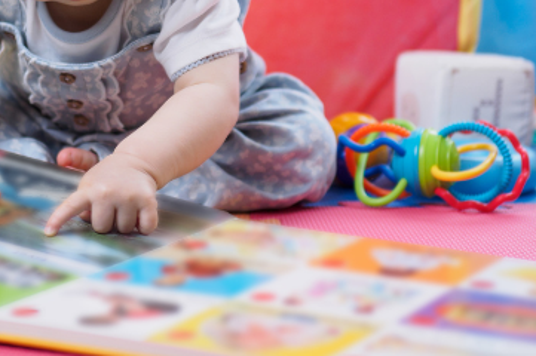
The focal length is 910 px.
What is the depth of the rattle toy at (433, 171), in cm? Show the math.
Endpoints: (337, 159), (531, 164)
Actual span ≈ 18.6 cm
Span in the image = √((531 − 337)² + (164 − 159)²) = 194 px
Distance = focal length × actual span / span in the image = 910 × 18.6 / 194 = 87.2 cm
